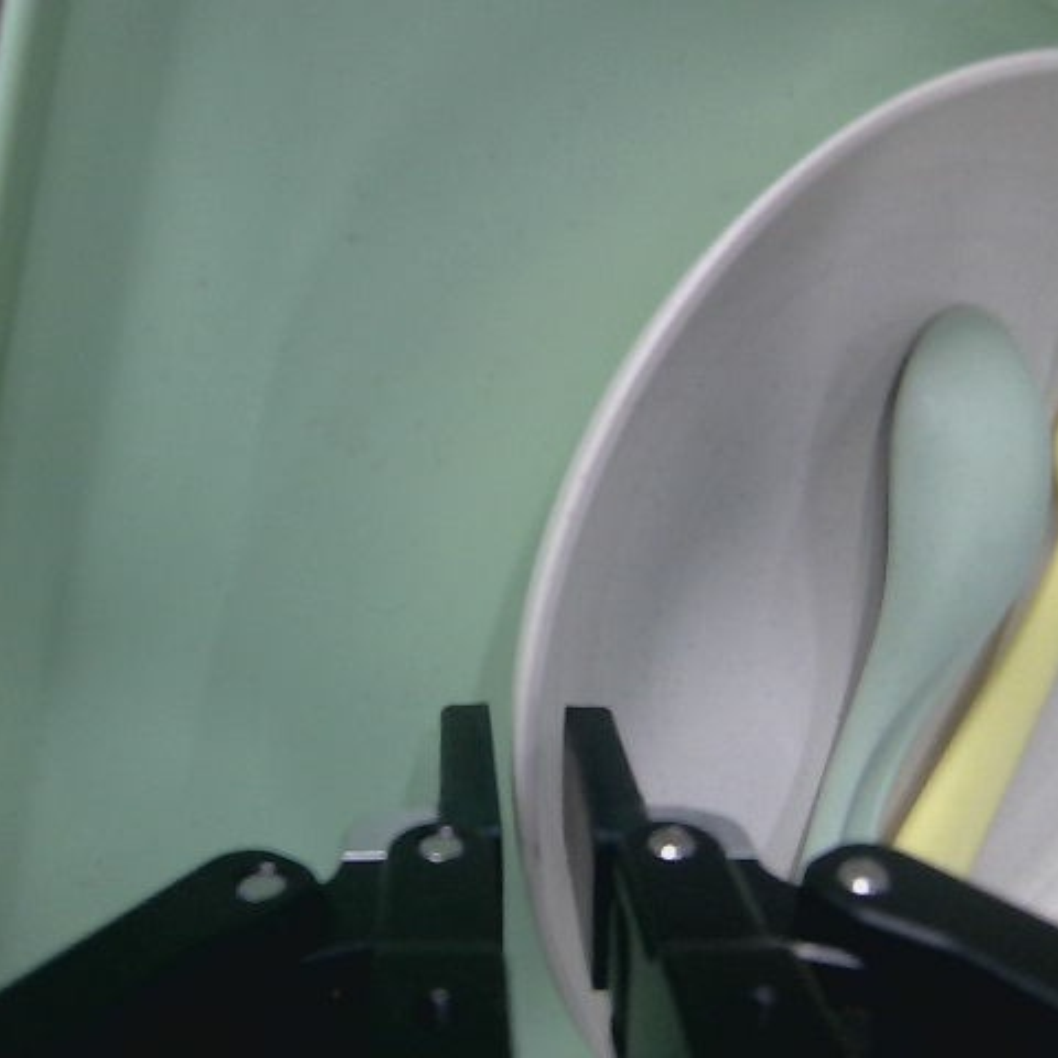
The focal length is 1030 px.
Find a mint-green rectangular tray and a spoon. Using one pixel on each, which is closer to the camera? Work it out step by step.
Mint-green rectangular tray: pixel (316, 270), depth ≈ 14.4 cm
Spoon: pixel (966, 474), depth ≈ 17.7 cm
Depths: 14.4 < 17.7
Closer to the camera: mint-green rectangular tray
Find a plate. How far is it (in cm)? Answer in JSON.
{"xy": [702, 605], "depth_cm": 17.5}
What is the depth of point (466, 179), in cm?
14.9
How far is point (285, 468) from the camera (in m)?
0.149
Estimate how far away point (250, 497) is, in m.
0.148
